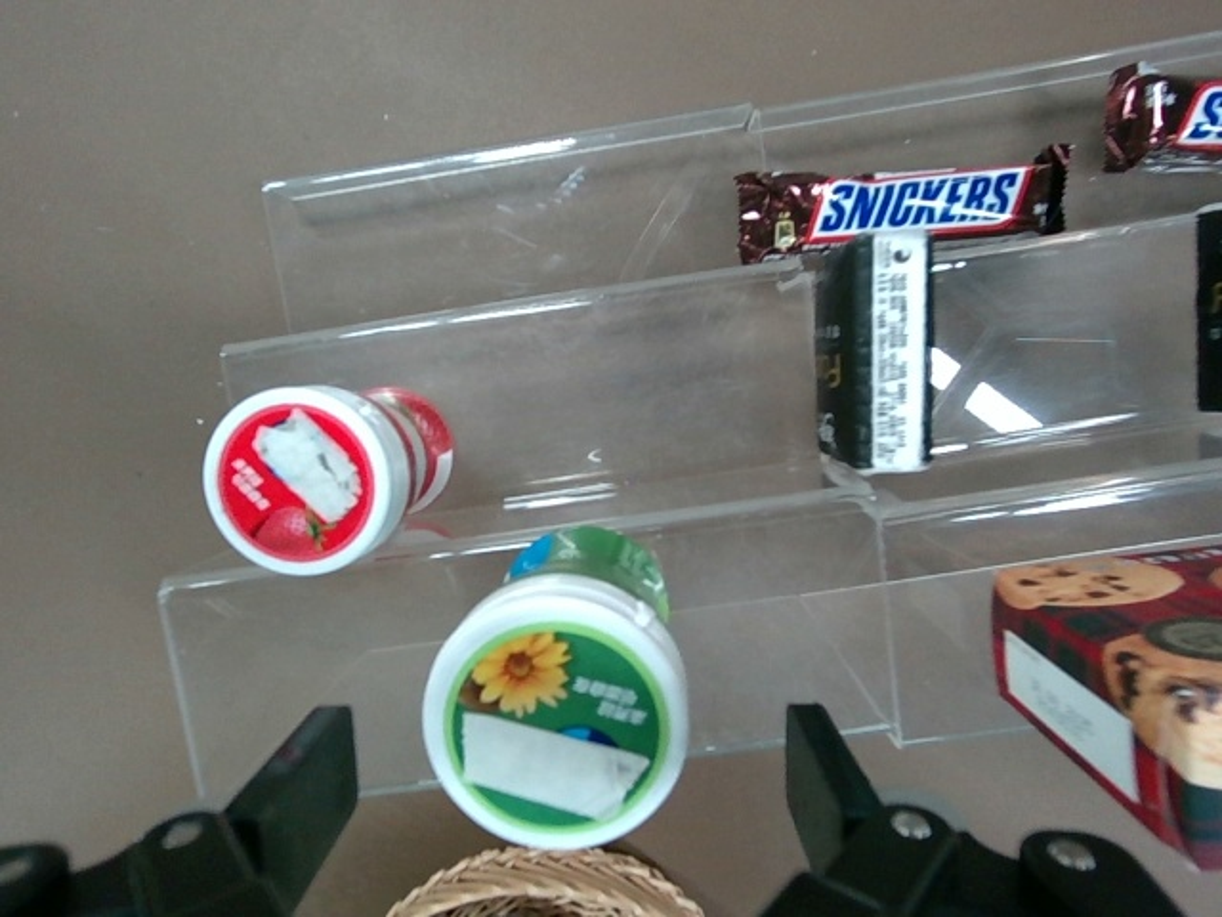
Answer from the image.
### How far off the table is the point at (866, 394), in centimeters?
13.9

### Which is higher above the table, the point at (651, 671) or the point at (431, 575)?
point at (651, 671)

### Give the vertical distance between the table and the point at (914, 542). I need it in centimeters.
14.1

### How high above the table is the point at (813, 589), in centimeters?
13.8

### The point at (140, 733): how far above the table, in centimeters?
0.0

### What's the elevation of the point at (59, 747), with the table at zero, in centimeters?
0.0

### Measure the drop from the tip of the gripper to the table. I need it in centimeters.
22.5

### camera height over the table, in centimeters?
37.3

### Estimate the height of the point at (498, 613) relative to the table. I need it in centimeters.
23.1

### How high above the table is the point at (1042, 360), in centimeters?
3.5

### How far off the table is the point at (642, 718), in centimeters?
23.3

